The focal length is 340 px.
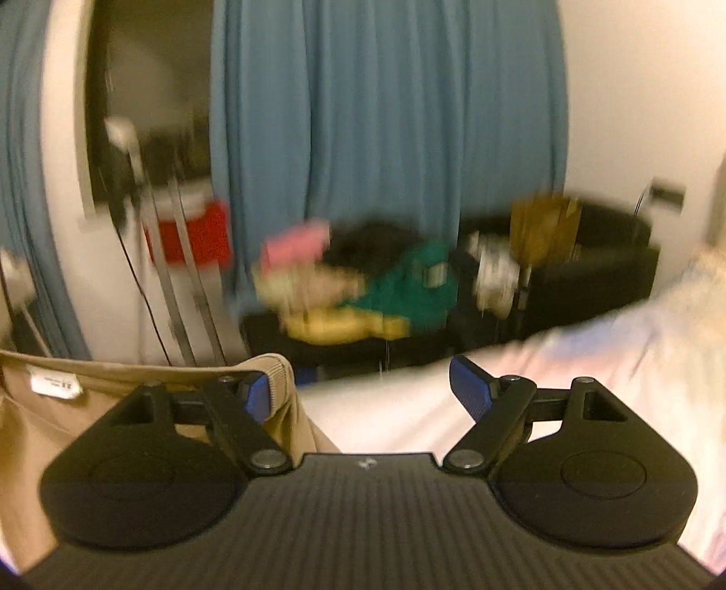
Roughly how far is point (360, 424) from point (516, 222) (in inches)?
47.24

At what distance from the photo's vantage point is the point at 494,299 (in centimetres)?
104.4

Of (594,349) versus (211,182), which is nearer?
(594,349)

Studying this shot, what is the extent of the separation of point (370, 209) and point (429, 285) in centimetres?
51.2

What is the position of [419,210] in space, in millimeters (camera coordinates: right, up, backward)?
(217, 319, -1411)

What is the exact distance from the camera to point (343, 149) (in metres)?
1.228

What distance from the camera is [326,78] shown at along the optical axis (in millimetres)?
1085

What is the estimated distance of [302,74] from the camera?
1060 millimetres

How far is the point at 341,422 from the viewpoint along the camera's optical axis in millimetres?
386

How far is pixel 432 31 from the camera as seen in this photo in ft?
3.552

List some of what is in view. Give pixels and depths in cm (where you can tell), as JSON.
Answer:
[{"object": "garment", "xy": [113, 392]}, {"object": "blue curtains", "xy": [386, 114], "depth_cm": 120.9}]

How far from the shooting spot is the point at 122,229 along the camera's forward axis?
1.246m

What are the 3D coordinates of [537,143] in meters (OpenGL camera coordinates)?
(0.824, 0.695, -1.394)

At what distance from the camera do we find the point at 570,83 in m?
1.257

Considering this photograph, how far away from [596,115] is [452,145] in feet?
2.533

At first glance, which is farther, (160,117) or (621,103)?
(160,117)

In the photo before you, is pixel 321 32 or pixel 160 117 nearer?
pixel 321 32

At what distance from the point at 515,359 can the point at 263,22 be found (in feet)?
4.402
